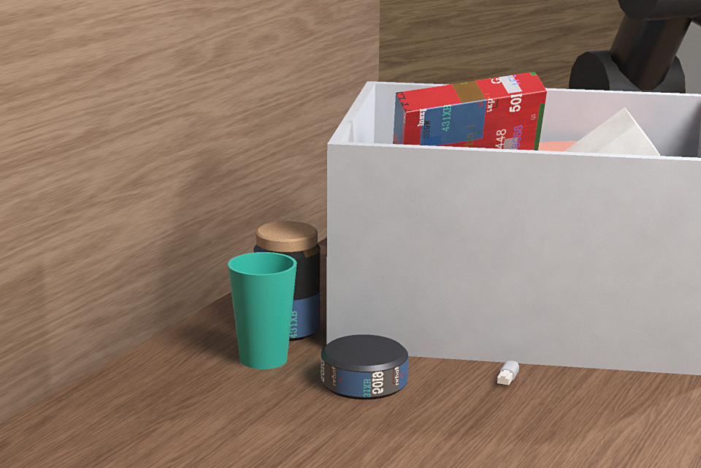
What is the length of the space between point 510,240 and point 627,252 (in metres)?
0.114

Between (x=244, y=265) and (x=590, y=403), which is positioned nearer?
(x=590, y=403)

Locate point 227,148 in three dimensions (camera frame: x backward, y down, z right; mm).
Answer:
(-2085, -132, -190)

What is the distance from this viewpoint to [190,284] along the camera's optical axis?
205.4 cm

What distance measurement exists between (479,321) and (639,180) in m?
0.213

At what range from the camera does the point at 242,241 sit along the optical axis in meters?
2.170

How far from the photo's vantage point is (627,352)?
4.434ft

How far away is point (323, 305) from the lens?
1520 mm

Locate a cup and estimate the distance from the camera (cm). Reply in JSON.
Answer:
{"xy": [262, 306], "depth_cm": 132.4}

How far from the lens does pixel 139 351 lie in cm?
139.2

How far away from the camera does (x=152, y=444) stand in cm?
119.6

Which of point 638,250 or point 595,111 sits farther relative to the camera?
point 595,111

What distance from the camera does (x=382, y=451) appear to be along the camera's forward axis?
118.8 centimetres

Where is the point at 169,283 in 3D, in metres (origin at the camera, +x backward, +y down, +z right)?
(-2.002, 0.073, -0.268)

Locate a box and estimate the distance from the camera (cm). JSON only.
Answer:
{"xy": [473, 114], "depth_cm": 141.9}

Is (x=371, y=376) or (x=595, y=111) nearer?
(x=371, y=376)

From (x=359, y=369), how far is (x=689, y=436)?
30.7 centimetres

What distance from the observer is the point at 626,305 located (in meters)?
1.336

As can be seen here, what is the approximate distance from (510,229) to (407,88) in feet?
1.074
